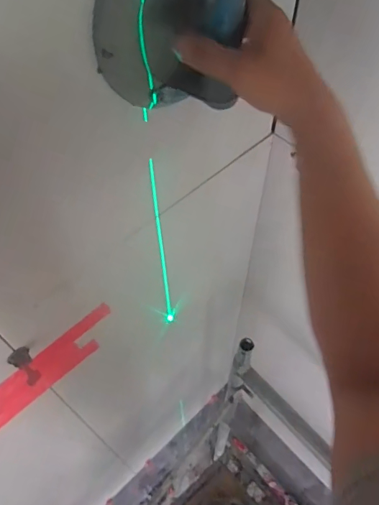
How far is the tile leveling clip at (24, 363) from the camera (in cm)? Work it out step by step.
Endpoints: (13, 350), (39, 378)
True span ~ 5.3 cm
Apparent span = sqrt((39 - 13)**2 + (378 - 350)**2) = 38 px
Focal length ~ 430 px
Depth = focal length * true span / apparent span = 430 * 5.3 / 38 = 60.0 cm
